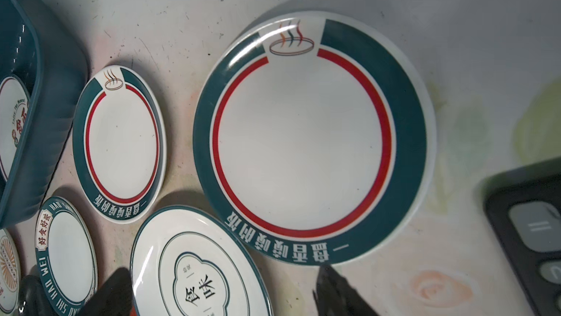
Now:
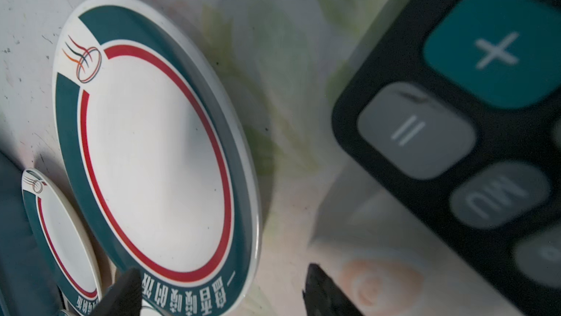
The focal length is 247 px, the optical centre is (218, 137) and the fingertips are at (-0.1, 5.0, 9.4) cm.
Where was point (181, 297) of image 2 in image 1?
[270, 242]
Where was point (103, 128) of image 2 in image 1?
[260, 92]
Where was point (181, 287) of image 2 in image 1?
[272, 236]
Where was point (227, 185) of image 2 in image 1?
[376, 192]
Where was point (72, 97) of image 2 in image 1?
[250, 55]
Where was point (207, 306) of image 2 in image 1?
[301, 256]
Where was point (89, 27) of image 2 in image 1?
[326, 30]
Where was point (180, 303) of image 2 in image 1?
[267, 245]
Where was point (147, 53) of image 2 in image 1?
[363, 77]
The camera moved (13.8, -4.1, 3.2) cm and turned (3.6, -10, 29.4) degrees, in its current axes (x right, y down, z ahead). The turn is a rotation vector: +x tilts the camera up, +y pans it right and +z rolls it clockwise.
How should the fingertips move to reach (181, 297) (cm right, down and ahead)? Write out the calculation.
In image 1: (270, 242)
Lens distortion: small
With the camera's turn undone = (270, 242) rotated by (-3.6, 10, -29.4) degrees = (372, 214)
Disparity in x = 372 - 181 = 191 px
Pixels from centre = 372 - 218 = 154 px
Depth = (focal length * move right - pixels from centre * move ahead) / disparity = (247 * 13.8 - 154 * 3.2) / 191 = (3408.6 - 492.8) / 191 = 2915.8 / 191 = 15.3 cm
Right of the camera ~ -2.3 cm
Down from the camera ~ 9.3 cm
From the fingertips = (right, down, depth) - fingertips = (-2.3, 9.3, 15.3) - (-0.1, 5.0, 9.4) = (-2.2, 4.3, 5.9) cm
Between the fingers? no
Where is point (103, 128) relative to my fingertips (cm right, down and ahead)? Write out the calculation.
In image 1: (260, 92)
Lens distortion: small
With the camera's turn undone = (260, 92) rotated by (-3.6, 10, -29.4) degrees = (279, 80)
Disparity in x = 279 - 103 = 176 px
Pixels from centre = 279 - 218 = 61 px
Depth = (focal length * move right - pixels from centre * move ahead) / disparity = (247 * 13.8 - 61 * 3.2) / 176 = (3408.6 - 195.2) / 176 = 3213.4 / 176 = 18.3 cm
Right of the camera = (x - centre x) * depth / focal length = (103 - 218) * 18.3 / 247 = -8.5 cm
Down from the camera = (y - centre y) * depth / focal length = (128 - 137) * 18.3 / 247 = -0.7 cm
From the fingertips = (right, down, depth) - fingertips = (-8.5, -0.7, 18.3) - (-0.1, 5.0, 9.4) = (-8.4, -5.7, 8.9) cm
Between the fingers? no
